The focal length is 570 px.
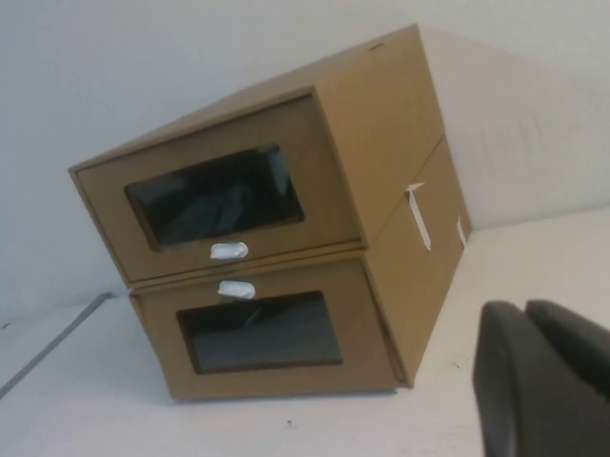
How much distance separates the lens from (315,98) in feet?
1.488

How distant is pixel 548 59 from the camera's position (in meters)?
0.712

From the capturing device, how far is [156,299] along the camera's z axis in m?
0.617

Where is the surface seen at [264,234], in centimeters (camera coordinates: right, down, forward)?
(-3.0, 0.0, 53.2)

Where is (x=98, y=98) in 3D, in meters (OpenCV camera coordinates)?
(-0.319, -0.220, 0.931)

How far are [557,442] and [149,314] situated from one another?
1.959ft

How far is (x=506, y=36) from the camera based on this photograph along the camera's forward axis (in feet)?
2.344

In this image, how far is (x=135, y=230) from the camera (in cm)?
59.2

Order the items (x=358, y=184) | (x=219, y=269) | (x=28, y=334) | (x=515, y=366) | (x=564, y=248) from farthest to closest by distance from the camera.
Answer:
(x=28, y=334)
(x=564, y=248)
(x=219, y=269)
(x=358, y=184)
(x=515, y=366)

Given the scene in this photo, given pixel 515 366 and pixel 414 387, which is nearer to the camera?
pixel 515 366

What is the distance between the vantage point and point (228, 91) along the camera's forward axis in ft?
2.810

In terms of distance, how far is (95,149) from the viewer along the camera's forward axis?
38.48 inches

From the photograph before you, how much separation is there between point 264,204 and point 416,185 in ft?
0.655

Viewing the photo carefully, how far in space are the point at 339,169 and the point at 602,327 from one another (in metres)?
0.285

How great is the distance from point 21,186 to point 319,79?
803 millimetres

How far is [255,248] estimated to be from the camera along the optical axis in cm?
54.2

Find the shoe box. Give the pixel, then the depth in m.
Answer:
(239, 195), 0.527 m

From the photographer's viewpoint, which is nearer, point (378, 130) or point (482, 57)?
point (378, 130)
